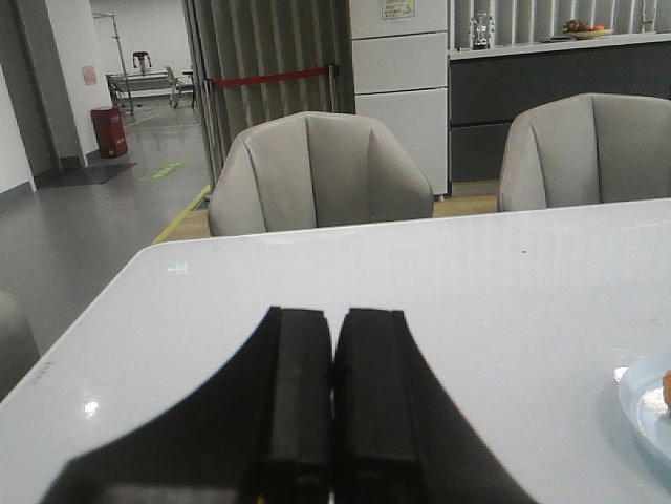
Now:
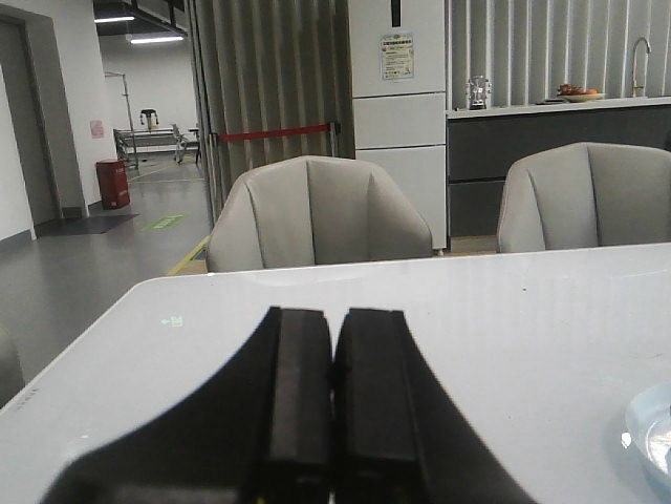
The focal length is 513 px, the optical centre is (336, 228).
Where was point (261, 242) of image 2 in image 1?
[262, 201]
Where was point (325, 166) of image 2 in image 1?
[325, 123]
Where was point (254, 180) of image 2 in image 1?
[252, 138]
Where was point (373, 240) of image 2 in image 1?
[374, 198]
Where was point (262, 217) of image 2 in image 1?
[262, 176]
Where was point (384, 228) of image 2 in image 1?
[385, 185]
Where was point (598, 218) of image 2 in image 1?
[600, 172]
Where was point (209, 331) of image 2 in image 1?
[214, 299]
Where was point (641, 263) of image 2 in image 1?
[641, 221]
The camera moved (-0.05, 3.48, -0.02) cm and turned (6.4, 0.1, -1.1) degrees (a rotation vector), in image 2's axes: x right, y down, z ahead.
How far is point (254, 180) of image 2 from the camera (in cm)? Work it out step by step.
Same point in image 1: (252, 138)
Lens distortion: small
Without the rotation = (252, 138) rotated by (-6.4, -0.1, 1.1) degrees = (253, 195)
Parallax in y = 195 − 180 = 15 px
Pixels from centre = 195 − 228 = -33 px
Depth = (focal length × move down − pixels from centre × move ahead) / parallax = (513 × 3.48 − (-33) × (-0.02)) / 15 = (1785.24 − 0.66) / 15 = 1784.58 / 15 = 119.0 cm
